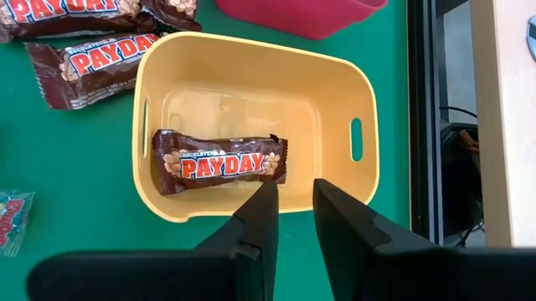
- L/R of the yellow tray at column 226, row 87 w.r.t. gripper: left
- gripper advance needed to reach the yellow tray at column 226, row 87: 11.6 cm
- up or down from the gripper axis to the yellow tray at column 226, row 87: up
